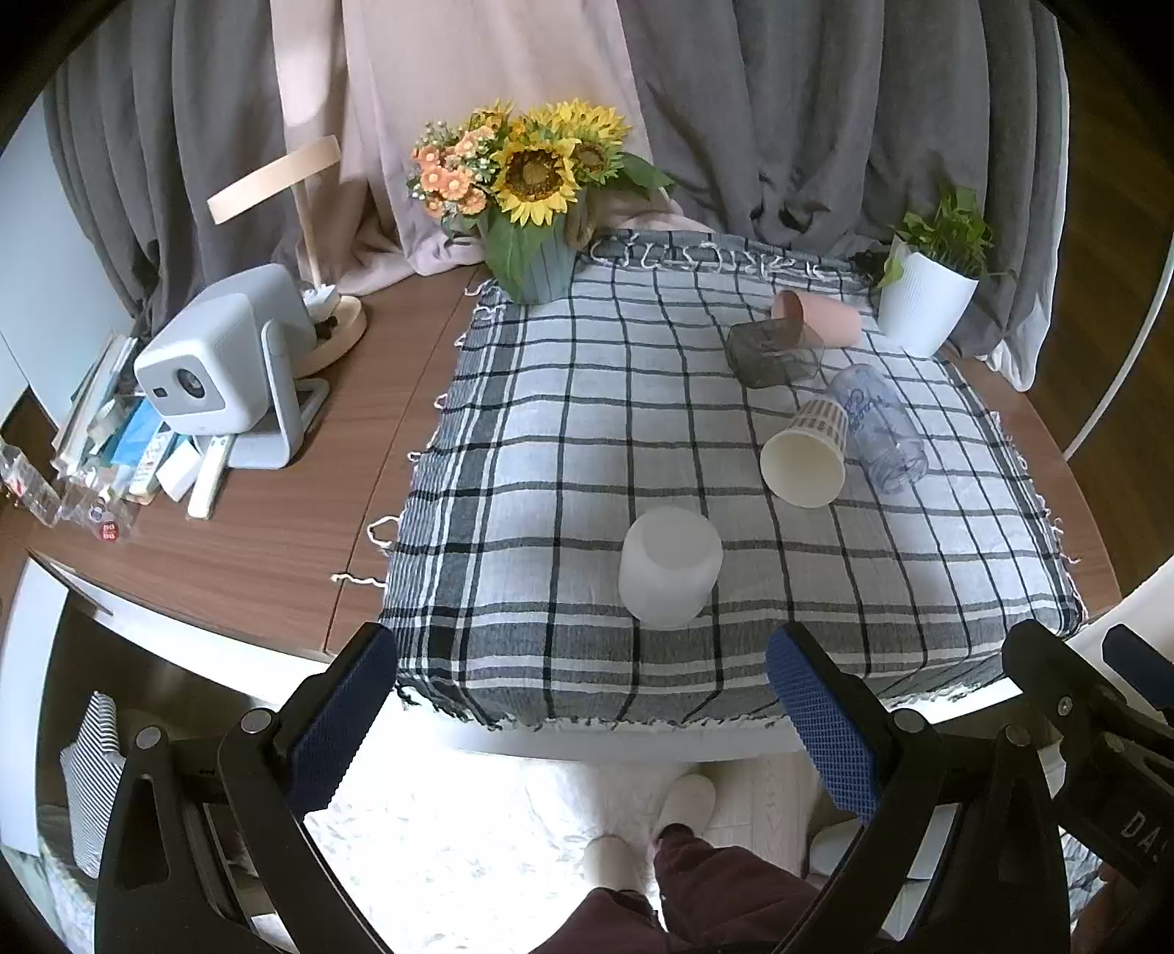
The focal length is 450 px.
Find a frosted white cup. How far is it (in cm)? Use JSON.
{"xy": [670, 566], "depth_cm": 26.1}
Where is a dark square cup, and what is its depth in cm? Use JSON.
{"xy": [773, 354], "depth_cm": 40.9}
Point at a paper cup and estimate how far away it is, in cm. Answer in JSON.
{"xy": [806, 453], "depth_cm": 32.5}
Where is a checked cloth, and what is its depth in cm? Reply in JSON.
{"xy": [587, 410], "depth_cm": 42.9}
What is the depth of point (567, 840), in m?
0.778
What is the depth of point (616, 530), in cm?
35.0
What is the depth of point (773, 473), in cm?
35.6
